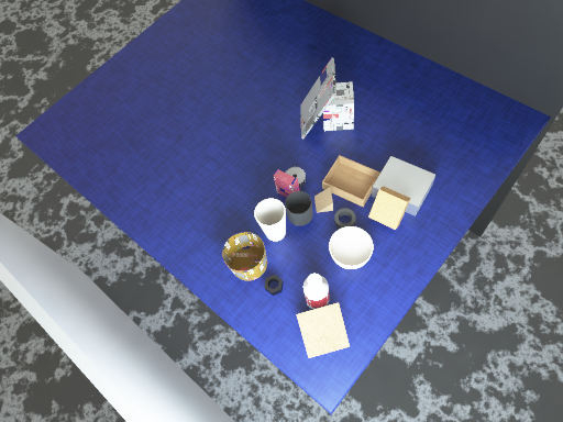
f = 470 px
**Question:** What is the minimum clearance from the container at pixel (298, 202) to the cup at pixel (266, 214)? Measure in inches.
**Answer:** 0.5

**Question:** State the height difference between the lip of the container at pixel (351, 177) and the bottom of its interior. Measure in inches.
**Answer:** 1.1

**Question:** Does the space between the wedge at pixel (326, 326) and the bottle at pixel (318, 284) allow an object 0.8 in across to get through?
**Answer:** nope

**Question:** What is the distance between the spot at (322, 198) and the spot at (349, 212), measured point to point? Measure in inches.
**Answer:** 3.0

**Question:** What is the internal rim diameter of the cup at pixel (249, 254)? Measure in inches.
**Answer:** 3.7

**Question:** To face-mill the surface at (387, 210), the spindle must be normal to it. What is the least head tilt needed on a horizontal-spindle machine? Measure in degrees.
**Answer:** 40

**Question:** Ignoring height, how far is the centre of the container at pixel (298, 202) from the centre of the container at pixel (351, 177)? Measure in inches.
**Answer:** 6.0

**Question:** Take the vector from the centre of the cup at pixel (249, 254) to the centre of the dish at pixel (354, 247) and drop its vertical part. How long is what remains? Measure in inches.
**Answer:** 9.4

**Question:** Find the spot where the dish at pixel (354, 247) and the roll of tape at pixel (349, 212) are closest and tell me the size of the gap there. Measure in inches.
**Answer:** 0.3

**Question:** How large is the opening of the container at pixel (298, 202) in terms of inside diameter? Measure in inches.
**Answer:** 2.3

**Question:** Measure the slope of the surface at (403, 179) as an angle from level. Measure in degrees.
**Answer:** 0

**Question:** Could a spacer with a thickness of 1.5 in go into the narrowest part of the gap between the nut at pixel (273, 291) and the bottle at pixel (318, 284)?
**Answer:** yep

